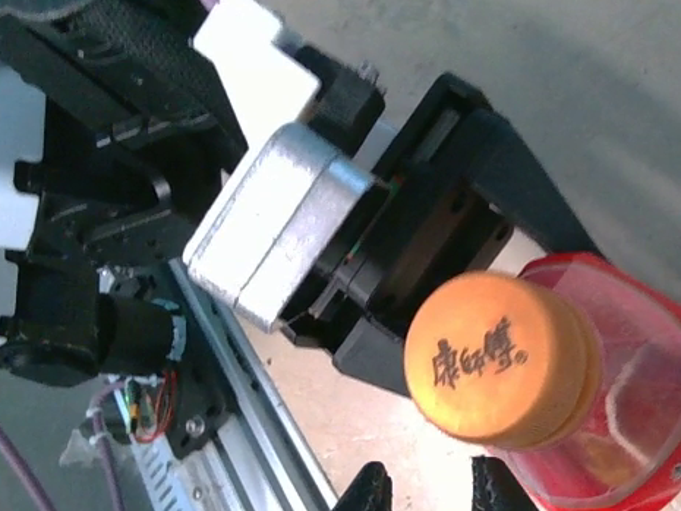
Query: If I pad the canvas so the orange cap at x=503, y=369 ends up centred, which side needs no padding, left or right?
Result: left
Query: With pixel x increasing to the right, is the orange cap at x=503, y=369's x-coordinate minus the image centre's x negative or positive?
Result: positive
